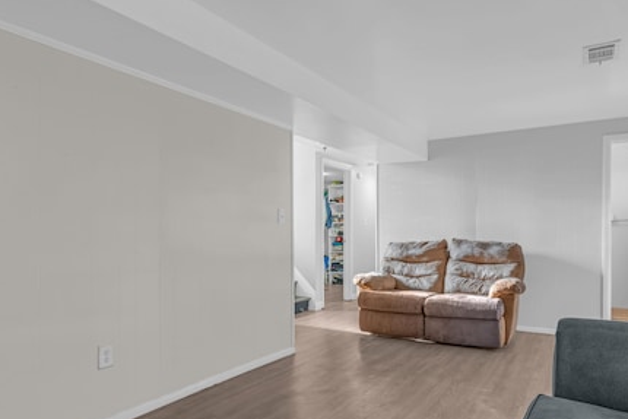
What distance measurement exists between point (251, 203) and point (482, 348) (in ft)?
8.14

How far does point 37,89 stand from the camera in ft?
7.48

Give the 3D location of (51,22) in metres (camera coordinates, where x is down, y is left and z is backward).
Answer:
(-0.83, 1.17, -2.10)

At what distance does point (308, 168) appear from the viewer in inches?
248

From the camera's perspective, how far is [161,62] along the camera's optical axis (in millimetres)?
2507

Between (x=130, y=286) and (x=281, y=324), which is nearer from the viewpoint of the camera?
(x=130, y=286)

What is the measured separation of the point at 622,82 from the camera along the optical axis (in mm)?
3298

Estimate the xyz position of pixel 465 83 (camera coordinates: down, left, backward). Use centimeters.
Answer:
(-98, -120, -341)

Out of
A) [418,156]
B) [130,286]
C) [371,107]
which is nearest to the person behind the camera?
[130,286]

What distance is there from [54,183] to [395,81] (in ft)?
7.83

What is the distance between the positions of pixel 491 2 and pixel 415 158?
9.86ft

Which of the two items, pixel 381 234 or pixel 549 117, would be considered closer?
pixel 549 117

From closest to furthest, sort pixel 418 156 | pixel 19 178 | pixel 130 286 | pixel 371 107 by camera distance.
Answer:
pixel 19 178 < pixel 130 286 < pixel 371 107 < pixel 418 156

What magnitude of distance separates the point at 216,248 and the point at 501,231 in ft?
10.6

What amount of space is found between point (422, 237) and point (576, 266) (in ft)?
5.66

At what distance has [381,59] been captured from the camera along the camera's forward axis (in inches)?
118

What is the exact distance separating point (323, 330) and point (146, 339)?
2.46 m

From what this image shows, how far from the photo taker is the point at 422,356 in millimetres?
3668

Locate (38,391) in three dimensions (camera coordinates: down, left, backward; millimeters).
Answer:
(896, 1336, -2162)

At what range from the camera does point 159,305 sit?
2785 millimetres

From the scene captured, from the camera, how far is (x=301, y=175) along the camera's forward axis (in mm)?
6397

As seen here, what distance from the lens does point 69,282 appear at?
2.33 metres

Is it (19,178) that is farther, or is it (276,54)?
(276,54)
